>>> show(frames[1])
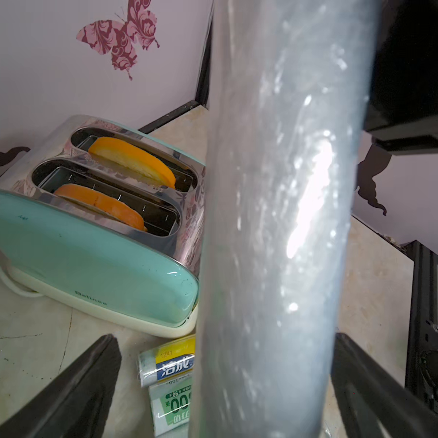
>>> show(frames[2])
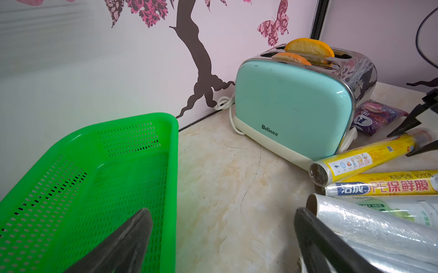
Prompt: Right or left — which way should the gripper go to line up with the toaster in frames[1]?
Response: Left.

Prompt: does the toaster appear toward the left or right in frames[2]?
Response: Right.

